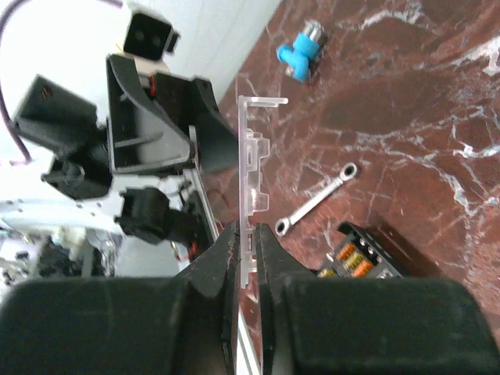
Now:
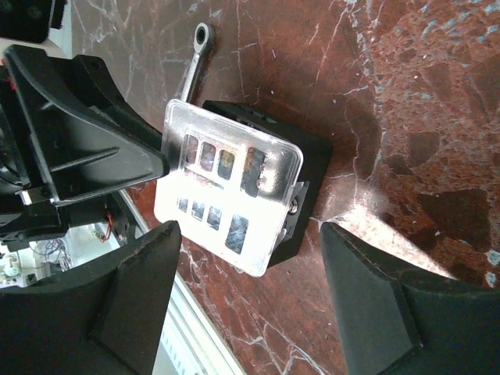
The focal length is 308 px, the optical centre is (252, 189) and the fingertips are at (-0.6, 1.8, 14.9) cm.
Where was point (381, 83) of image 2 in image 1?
[474, 270]
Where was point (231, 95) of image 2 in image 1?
[356, 218]
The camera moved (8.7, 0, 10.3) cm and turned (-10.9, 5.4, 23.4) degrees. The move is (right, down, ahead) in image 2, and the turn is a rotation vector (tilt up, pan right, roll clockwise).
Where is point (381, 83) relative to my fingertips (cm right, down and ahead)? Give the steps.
In image 1: (474, 270)
Lens distortion: small
Without the rotation = (474, 270) rotated by (10.9, -5.4, -23.4) degrees = (434, 126)
Shift in x = 434 - 381 = 53 px
Pixels from centre = 434 - 252 = 182 px
Depth = (focal length × move right - pixels from centre × move ahead) / shift = (308 × 8.7 - 182 × 10.3) / 53 = (2679.6 - 1874.6) / 53 = 805 / 53 = 15.2 cm
Right of the camera = (x - centre x) × depth / focal length = (381 - 252) × 15.2 / 308 = 6.4 cm
Down from the camera = (y - centre y) × depth / focal length = (83 - 189) × 15.2 / 308 = -5.2 cm
From the fingertips = (right, down, depth) - fingertips = (6.4, -5.2, 15.2) - (-0.6, 1.8, 14.9) = (7.0, -7.0, 0.3) cm
Is that point where the fingertips would close? no
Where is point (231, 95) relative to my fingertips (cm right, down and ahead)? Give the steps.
In image 1: (356, 218)
Lens distortion: small
Without the rotation = (356, 218) rotated by (10.9, -5.4, -23.4) degrees = (317, 123)
Shift in x = 317 - 231 = 86 px
Pixels from centre = 317 - 252 = 65 px
Depth = (focal length × move right - pixels from centre × move ahead) / shift = (308 × 8.7 - 65 × 10.3) / 86 = (2679.6 - 669.5) / 86 = 2010.1 / 86 = 23.4 cm
Right of the camera = (x - centre x) × depth / focal length = (231 - 252) × 23.4 / 308 = -1.6 cm
Down from the camera = (y - centre y) × depth / focal length = (95 - 189) × 23.4 / 308 = -7.1 cm
From the fingertips = (right, down, depth) - fingertips = (-1.6, -7.1, 23.4) - (-0.6, 1.8, 14.9) = (-1.0, -8.9, 8.5) cm
Is that point where the fingertips would close? no
